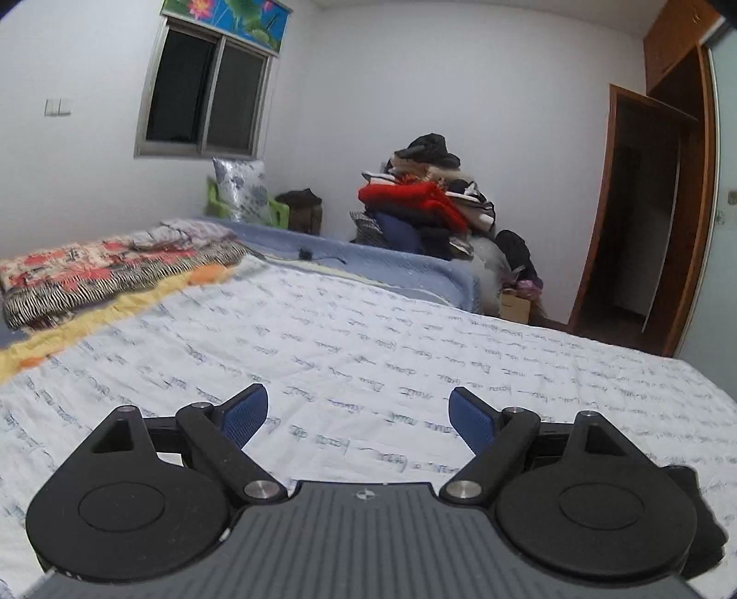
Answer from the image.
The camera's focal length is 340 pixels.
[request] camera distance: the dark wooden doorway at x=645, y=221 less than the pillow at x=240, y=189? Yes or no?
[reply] No
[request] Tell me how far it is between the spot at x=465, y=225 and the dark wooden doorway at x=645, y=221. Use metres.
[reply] It comes to 2.657 m.
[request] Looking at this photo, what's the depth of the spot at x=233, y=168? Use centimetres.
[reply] I'd say 216.0 cm.
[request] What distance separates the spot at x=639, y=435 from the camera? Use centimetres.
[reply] 38.7 cm from the camera.
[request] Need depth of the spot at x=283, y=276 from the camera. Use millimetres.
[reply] The spot at x=283, y=276 sits about 864 mm away.
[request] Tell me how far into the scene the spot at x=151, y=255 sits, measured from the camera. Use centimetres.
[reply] I'd say 97.1 cm.
